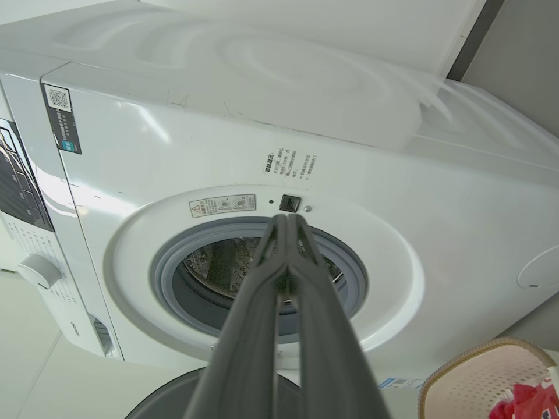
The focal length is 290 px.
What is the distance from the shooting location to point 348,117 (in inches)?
12.67

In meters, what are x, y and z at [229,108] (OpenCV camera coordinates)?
(-0.047, -0.095, 0.267)

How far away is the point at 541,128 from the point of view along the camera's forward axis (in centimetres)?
53.7

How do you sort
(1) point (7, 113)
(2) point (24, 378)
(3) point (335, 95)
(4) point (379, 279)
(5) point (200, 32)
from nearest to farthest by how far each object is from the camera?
1. (1) point (7, 113)
2. (3) point (335, 95)
3. (4) point (379, 279)
4. (5) point (200, 32)
5. (2) point (24, 378)

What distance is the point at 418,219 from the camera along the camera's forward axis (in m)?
0.33

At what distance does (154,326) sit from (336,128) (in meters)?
0.50

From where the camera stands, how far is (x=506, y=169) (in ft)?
1.01

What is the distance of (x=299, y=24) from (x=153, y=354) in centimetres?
84.7

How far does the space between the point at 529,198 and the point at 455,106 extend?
0.27 metres

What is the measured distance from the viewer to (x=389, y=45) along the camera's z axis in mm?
748

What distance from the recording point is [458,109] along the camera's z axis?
489mm

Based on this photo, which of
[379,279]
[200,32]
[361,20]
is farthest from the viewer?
[361,20]

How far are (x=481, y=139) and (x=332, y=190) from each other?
24.1cm

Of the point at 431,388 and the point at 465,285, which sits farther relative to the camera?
the point at 431,388

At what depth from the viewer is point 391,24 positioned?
2.339 ft

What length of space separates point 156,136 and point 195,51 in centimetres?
19.4

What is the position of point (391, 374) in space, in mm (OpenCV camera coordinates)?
(255, 375, 639)

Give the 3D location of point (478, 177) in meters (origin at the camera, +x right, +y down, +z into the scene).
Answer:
(0.209, -0.034, 0.292)

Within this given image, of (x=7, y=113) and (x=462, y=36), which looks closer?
(x=7, y=113)

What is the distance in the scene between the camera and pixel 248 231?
0.37m

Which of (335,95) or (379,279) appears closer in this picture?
(335,95)

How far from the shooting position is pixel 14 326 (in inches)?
43.60

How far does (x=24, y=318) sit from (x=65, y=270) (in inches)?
41.76
